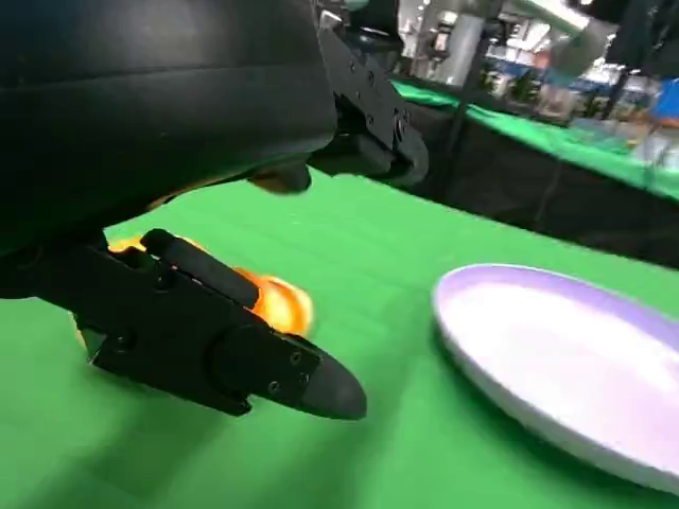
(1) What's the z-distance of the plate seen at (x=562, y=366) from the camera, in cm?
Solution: 27.0 centimeters
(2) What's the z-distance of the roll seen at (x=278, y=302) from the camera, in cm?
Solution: 20.2 centimeters
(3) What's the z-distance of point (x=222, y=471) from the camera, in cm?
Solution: 16.0 centimeters
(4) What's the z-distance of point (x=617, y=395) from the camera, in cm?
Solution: 25.4 centimeters
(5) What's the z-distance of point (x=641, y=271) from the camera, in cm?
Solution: 48.6 centimeters
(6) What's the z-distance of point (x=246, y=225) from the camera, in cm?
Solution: 37.7 centimeters
